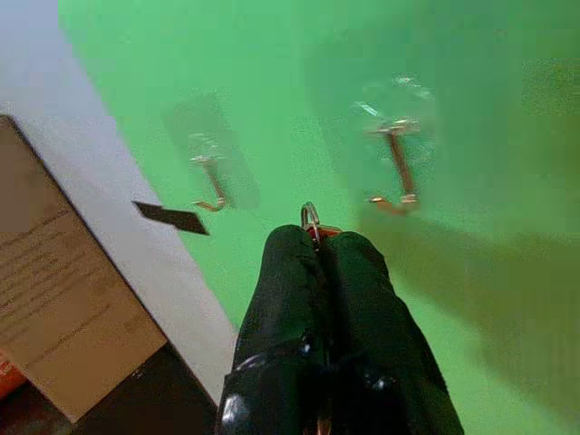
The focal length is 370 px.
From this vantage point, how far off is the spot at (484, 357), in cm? 14.6
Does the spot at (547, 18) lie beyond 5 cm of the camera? Yes
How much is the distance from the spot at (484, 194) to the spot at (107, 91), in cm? 23.0
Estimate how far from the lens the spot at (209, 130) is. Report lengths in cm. 18.1
